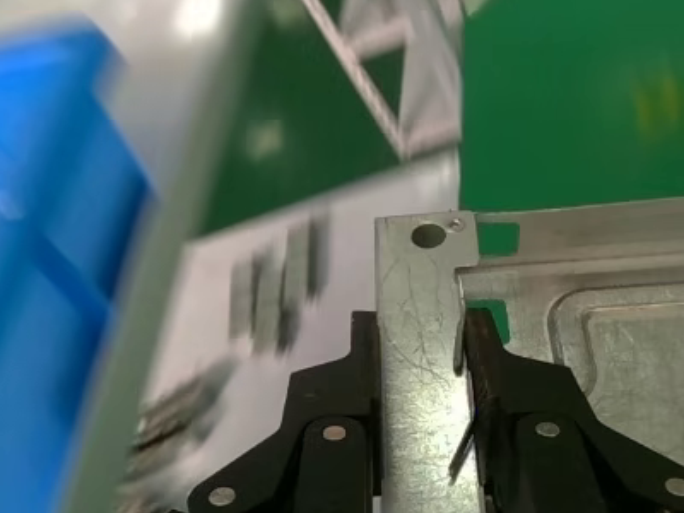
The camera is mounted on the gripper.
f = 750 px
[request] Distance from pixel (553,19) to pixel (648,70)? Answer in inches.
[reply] 4.7in.
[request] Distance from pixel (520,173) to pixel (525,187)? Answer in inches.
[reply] 0.6in.
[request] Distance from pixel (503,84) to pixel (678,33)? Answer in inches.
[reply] 5.4in.
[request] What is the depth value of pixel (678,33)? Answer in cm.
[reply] 56.5cm.
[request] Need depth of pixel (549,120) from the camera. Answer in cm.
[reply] 57.5cm.
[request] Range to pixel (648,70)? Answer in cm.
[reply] 55.7cm.
